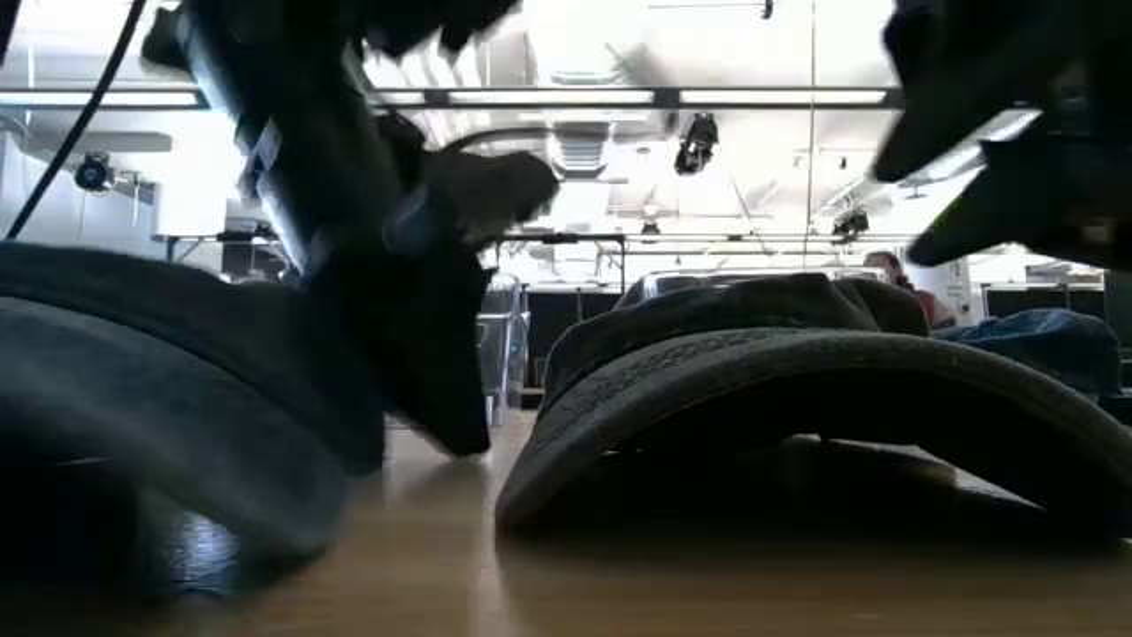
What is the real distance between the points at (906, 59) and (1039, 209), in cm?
10.7
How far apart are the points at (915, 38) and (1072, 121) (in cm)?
7.2
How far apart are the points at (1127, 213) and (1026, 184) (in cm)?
3.9
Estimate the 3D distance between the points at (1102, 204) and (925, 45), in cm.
10.2
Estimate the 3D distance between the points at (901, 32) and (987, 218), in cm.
10.6
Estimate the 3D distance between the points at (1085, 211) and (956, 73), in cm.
6.6
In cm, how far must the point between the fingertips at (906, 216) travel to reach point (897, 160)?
2.3
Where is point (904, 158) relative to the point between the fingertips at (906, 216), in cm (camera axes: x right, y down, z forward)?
-0.9, -1.5, -1.5
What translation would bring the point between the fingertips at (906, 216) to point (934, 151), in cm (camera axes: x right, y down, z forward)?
-0.1, -1.7, -1.6
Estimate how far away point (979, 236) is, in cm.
19.3
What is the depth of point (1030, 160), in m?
0.21
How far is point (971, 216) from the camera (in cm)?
20.1
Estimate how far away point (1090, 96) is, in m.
0.20
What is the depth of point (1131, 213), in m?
0.20
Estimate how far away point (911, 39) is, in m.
0.25
